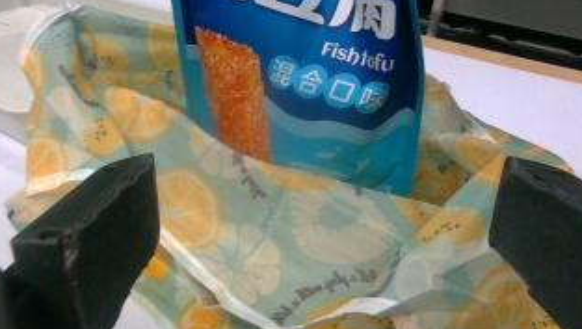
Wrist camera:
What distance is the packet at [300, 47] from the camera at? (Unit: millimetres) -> 186 mm
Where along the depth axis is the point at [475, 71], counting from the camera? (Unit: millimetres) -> 417 mm
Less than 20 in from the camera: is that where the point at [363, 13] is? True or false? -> true
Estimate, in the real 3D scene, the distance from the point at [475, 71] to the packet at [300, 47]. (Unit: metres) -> 0.299 m
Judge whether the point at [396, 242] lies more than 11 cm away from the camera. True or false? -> true
